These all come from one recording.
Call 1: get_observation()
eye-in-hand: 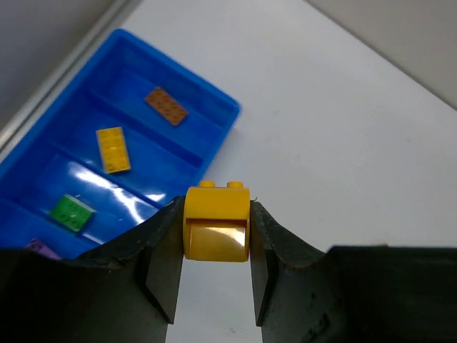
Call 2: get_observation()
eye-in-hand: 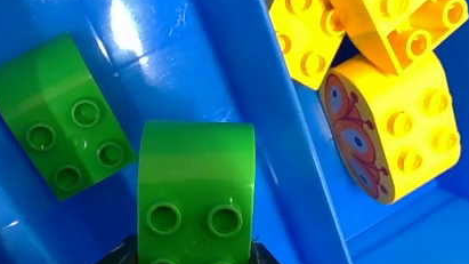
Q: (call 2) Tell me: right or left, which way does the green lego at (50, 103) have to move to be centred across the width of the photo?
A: right
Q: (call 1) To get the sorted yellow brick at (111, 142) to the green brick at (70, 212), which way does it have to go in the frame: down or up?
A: down
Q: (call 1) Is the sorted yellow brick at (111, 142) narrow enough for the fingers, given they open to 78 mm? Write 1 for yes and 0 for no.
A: 1
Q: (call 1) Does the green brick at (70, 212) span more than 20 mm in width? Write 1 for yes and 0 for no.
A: 1
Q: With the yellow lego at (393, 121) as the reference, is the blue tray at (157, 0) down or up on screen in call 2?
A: up
